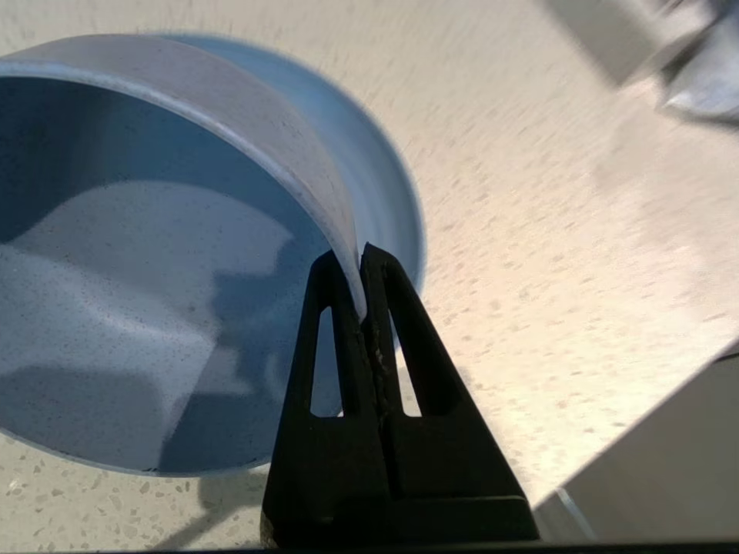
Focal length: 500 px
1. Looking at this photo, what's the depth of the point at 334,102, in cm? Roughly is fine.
~27 cm
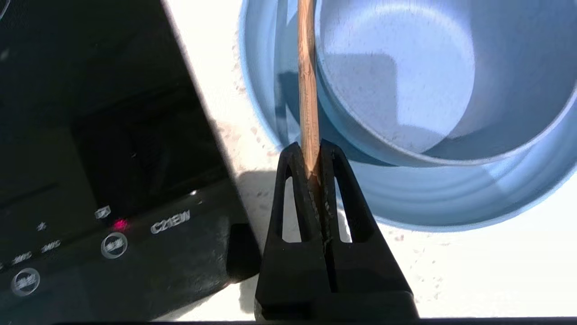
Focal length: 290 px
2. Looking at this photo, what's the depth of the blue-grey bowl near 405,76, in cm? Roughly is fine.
~17 cm
